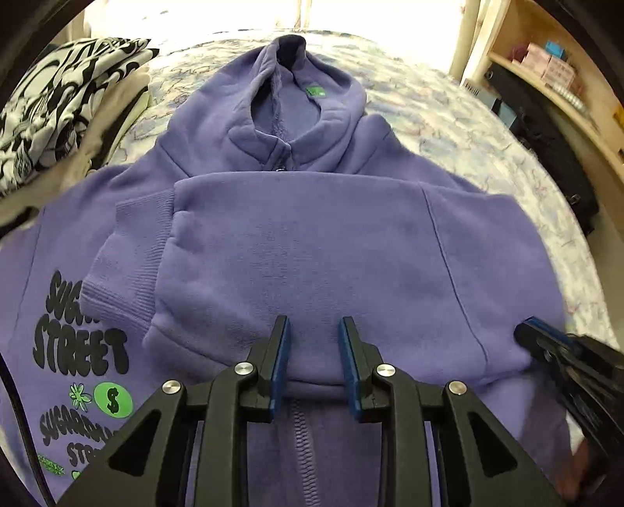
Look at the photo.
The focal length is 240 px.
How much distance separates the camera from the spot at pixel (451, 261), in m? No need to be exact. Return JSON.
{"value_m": 0.14}
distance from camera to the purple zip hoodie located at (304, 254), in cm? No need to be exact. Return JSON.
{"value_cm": 13}
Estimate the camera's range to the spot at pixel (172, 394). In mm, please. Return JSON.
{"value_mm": 62}
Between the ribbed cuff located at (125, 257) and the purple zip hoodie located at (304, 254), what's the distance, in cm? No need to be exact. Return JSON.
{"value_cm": 11}
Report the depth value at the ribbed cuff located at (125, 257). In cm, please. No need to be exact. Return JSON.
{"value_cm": 12}
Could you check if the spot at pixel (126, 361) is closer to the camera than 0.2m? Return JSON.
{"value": true}
